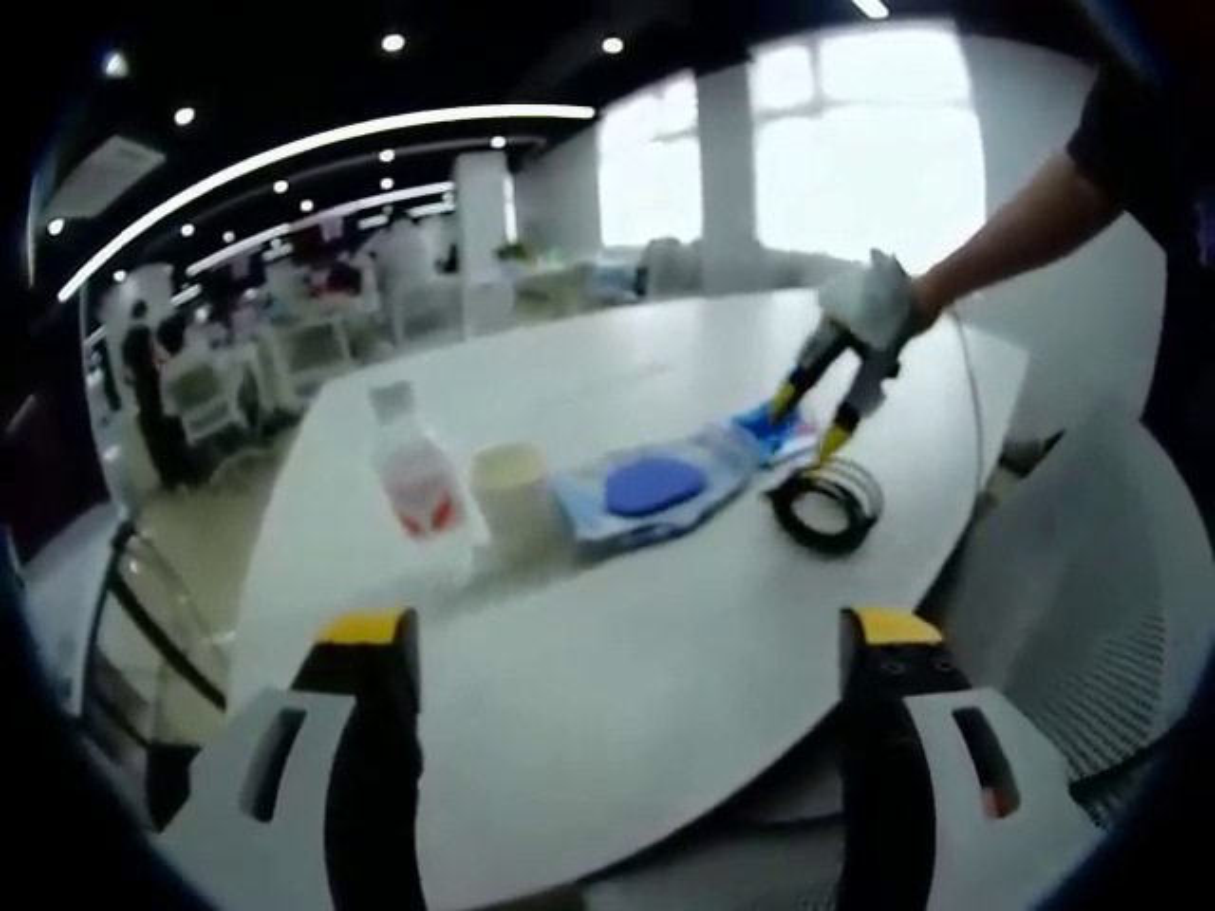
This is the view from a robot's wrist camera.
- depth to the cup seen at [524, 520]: 31.4 centimetres
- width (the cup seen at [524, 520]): 5.9 centimetres
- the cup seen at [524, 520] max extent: 10.5 centimetres
